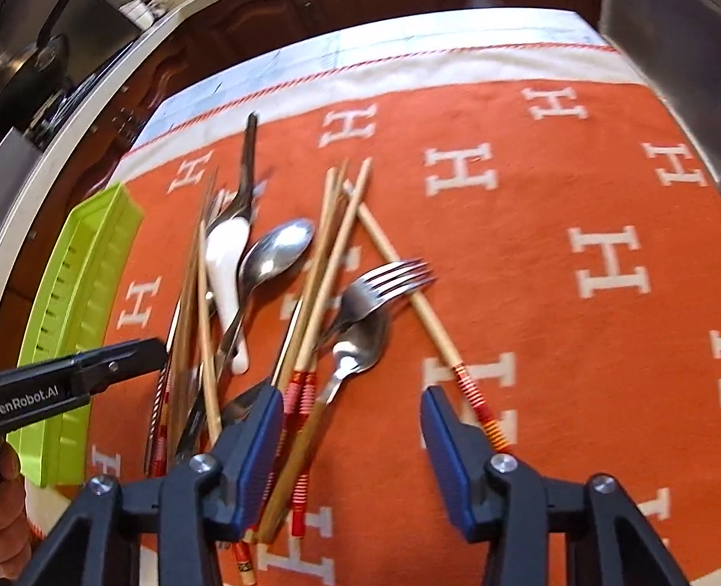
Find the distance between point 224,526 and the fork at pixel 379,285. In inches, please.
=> About 5.5 in, straight-line.
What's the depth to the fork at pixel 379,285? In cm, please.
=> Looks like 18.4 cm.
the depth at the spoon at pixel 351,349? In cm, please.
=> The spoon at pixel 351,349 sits about 18.2 cm away.
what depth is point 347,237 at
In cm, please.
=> Depth: 22.3 cm.
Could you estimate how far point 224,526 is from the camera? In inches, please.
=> Estimated at 2.4 in.
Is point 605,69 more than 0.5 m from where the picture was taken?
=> no
